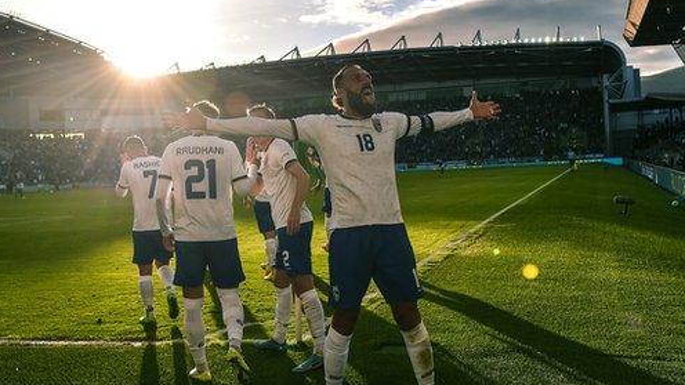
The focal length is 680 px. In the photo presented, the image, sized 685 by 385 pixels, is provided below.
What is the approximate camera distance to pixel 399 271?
15.1ft

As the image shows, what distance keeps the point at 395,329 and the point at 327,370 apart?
253cm

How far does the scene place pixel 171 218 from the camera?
21.2 ft

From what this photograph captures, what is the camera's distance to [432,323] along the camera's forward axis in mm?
7509

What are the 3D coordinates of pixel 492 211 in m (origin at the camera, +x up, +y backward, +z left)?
(-0.59, -20.62, -4.58)

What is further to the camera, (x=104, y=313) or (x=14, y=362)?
(x=104, y=313)

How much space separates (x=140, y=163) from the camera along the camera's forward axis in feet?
28.1

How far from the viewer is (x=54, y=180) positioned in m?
59.7

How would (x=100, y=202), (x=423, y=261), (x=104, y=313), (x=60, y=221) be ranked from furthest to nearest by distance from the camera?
(x=100, y=202), (x=60, y=221), (x=423, y=261), (x=104, y=313)

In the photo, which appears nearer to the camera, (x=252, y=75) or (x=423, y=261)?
(x=423, y=261)

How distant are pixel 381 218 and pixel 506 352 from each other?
2423 millimetres

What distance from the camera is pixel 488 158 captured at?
69.7 meters

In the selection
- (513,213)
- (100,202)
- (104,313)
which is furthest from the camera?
(100,202)

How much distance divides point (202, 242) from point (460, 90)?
71.8 metres

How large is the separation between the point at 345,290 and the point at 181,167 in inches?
87.0

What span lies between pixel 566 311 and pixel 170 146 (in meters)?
4.84

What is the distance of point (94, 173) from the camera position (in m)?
65.7

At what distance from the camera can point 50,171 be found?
2505 inches

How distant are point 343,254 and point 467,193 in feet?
82.5

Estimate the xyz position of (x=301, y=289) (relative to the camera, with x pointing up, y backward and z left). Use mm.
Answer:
(-898, -6293, 378)

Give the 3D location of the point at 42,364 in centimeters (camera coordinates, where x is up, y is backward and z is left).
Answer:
(-165, -653, 287)

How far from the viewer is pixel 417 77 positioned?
7442 cm

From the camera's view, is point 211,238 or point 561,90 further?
point 561,90
